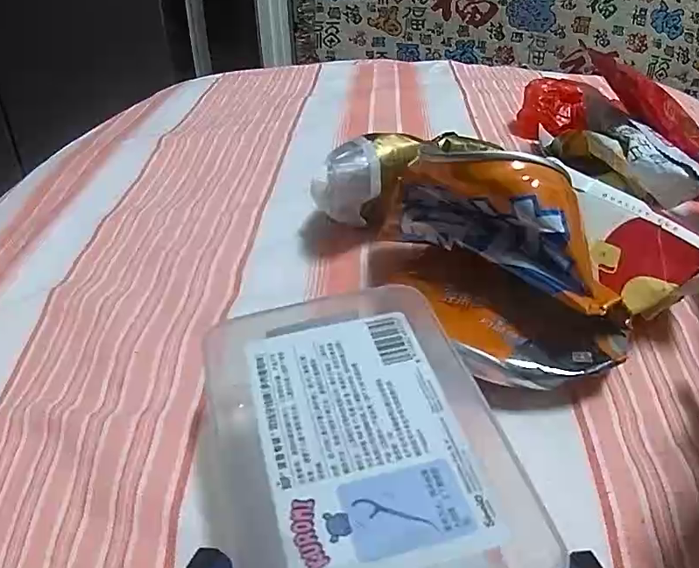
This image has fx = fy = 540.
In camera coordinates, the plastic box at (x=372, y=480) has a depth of 4 inches.
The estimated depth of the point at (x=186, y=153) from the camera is 13 inches.
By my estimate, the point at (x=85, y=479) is 5 inches from the camera.
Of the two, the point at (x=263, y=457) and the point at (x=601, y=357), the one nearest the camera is the point at (x=263, y=457).
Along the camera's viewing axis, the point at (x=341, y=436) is 4 inches out.
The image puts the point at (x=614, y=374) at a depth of 6 inches.
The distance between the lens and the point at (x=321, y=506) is 4 inches.
